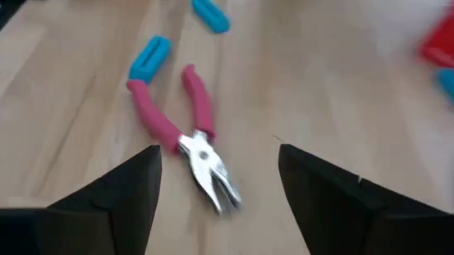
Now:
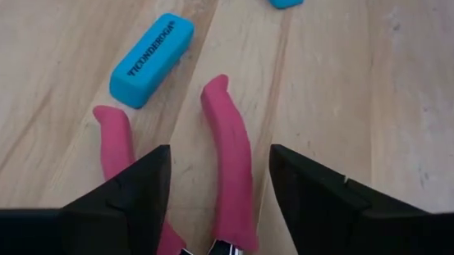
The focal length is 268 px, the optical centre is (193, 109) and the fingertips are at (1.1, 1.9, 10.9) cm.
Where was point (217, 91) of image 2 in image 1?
[189, 71]
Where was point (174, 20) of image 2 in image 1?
[159, 39]
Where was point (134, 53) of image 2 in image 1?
[141, 56]
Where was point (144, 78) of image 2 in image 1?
[150, 67]
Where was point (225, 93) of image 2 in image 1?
[194, 70]
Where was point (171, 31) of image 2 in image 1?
[160, 44]
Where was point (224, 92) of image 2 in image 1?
[194, 69]
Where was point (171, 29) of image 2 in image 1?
[159, 44]
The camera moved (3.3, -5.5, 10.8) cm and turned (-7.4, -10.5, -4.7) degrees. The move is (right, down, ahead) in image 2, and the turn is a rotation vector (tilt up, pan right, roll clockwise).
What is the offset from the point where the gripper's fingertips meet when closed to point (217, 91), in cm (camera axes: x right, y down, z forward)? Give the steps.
Match in image 1: (189, 71)
Lens distortion: small
Corrected for the turn = (189, 71) rotated by (7.4, 10.5, 4.7) degrees = (244, 36)
Shift in y = 36 − 91 = -55 px
Pixels from centre = 36 − 109 = -73 px
Depth = (focal length × move down − pixels from centre × move ahead) ÷ shift = (268 × (-5.5) − (-73) × 10.8) ÷ (-55) = (-1474 − (-788.4)) ÷ (-55) = -685.6 ÷ (-55) = 12.5 cm
Right of the camera = (x − centre x) × depth ÷ focal length = (217 − 193) × 12.5 ÷ 268 = 1.1 cm
Down from the camera = (y − centre y) × depth ÷ focal length = (91 − 109) × 12.5 ÷ 268 = -0.8 cm
From the fingertips = (right, down, depth) − fingertips = (1.1, -0.8, 12.5) − (1.1, 1.9, 10.9) = (0.0, -2.7, 1.6) cm
Between the fingers? no
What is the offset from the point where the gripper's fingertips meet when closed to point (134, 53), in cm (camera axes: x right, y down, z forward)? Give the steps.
Match in image 1: (141, 56)
Lens distortion: small
Corrected for the turn = (141, 56) rotated by (7.4, 10.5, 4.7) degrees = (196, 18)
Shift in x = 196 − 134 = 62 px
Pixels from centre = 196 − 193 = 3 px
Depth = (focal length × move right − pixels from centre × move ahead) ÷ shift = (268 × 3.3 − 3 × 10.8) ÷ 62 = (884.4 − 32.4) ÷ 62 = 852 ÷ 62 = 13.7 cm
Right of the camera = (x − centre x) × depth ÷ focal length = (134 − 193) × 13.7 ÷ 268 = -3.0 cm
Down from the camera = (y − centre y) × depth ÷ focal length = (53 − 109) × 13.7 ÷ 268 = -2.9 cm
From the fingertips = (right, down, depth) − fingertips = (-3.0, -2.9, 13.7) − (1.1, 1.9, 10.9) = (-4.1, -4.8, 2.8) cm
Between the fingers? no
